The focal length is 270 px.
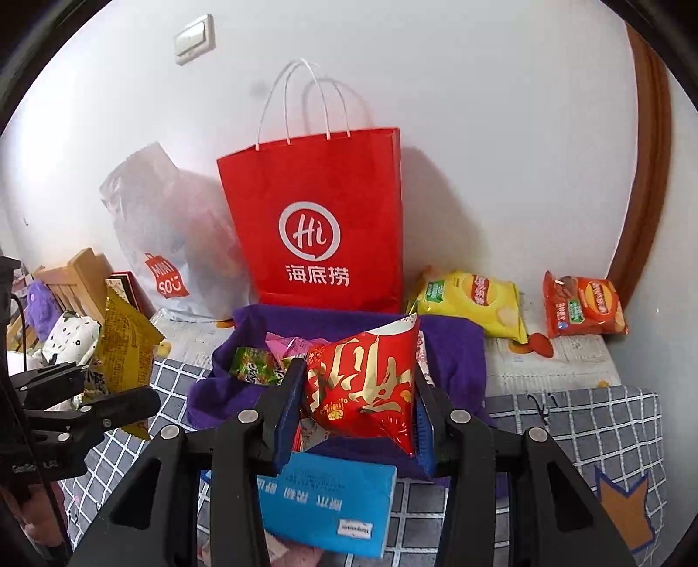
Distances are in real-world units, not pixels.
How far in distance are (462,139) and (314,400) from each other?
15.18 inches

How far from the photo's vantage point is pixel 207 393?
0.948 ft

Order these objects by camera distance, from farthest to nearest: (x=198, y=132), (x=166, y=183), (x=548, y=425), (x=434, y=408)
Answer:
(x=198, y=132)
(x=166, y=183)
(x=548, y=425)
(x=434, y=408)

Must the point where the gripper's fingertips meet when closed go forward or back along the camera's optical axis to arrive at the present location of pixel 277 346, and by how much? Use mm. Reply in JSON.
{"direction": "forward", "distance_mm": 181}

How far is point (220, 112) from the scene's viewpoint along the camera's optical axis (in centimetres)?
32.9

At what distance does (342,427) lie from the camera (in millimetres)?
87

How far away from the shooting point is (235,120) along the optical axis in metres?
0.339

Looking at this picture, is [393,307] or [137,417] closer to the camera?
[137,417]

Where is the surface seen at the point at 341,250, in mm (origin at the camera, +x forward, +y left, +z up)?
(338, 16, 58)

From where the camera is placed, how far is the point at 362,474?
0.186m

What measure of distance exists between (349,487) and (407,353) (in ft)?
0.517

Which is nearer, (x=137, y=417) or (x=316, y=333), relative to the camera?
(x=137, y=417)

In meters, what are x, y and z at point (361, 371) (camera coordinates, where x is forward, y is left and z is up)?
(0.092, -0.003, -0.026)

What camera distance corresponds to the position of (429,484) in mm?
215

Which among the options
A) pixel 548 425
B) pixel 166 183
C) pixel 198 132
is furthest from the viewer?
pixel 198 132

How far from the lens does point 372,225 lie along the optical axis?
305 mm

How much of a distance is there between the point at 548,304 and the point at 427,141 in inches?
12.89

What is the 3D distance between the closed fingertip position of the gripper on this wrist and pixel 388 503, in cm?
13.4

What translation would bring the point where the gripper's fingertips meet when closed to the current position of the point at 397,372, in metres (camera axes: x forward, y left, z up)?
(-0.039, -0.014, 0.010)

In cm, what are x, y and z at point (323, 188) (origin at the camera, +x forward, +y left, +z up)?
(28.9, 3.4, 12.3)

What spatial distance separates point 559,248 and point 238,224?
0.534m

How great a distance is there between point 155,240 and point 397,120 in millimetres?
395

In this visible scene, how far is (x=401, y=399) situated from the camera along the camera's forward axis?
8.5cm

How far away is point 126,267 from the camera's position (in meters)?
0.629

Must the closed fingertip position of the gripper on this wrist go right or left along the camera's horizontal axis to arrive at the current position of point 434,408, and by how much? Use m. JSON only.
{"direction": "right", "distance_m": 0.026}

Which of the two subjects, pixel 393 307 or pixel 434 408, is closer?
pixel 434 408

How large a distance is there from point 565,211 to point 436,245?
0.813 ft
